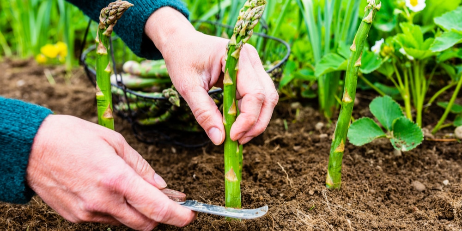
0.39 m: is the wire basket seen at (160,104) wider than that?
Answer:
no
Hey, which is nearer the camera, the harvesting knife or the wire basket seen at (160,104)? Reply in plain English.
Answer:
Should be the harvesting knife.
